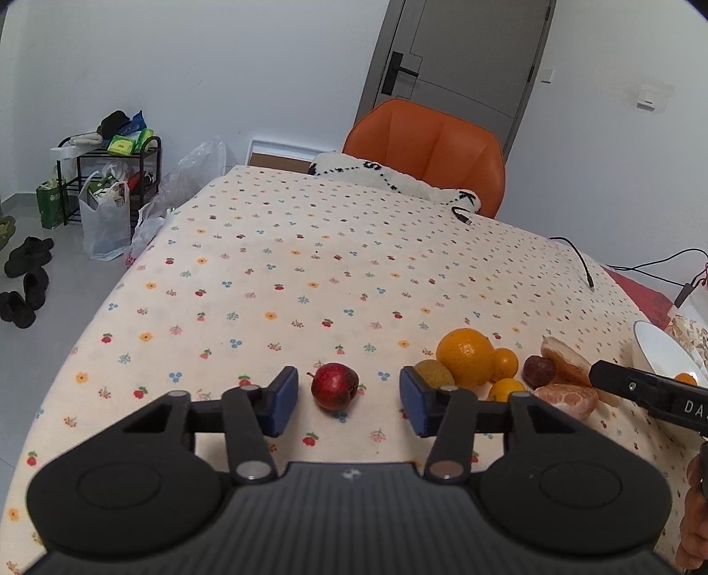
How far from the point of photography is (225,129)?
1.423m

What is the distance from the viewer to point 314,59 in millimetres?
1270

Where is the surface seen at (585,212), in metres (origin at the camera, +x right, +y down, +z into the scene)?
(0.945, -0.338, 1.061)

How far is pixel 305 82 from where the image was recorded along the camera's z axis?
1.335 meters

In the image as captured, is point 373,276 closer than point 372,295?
No

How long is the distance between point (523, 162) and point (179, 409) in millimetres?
1846

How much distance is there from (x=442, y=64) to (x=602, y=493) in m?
1.786

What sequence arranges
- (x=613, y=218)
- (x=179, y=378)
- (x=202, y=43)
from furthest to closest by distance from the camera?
(x=202, y=43), (x=613, y=218), (x=179, y=378)

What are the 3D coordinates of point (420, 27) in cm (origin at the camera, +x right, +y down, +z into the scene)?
(33.1, -130.3, 118.1)

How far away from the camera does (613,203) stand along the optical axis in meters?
0.913

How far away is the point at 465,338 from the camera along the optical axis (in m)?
0.184

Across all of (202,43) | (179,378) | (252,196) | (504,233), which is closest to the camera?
(179,378)

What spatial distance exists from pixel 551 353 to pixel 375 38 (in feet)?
5.353

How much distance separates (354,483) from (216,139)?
1.575 m

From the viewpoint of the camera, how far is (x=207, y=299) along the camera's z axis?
204mm

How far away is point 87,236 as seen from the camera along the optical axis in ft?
3.882

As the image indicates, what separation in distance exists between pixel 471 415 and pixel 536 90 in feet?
6.418

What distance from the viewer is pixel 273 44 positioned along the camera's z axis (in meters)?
1.197

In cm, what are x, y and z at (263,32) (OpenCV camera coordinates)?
(-42.0, -124.9, 115.3)

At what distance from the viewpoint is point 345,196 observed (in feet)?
1.413

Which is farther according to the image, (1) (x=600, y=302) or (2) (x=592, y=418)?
(1) (x=600, y=302)

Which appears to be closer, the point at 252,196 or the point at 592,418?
the point at 592,418

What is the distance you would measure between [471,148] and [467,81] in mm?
881
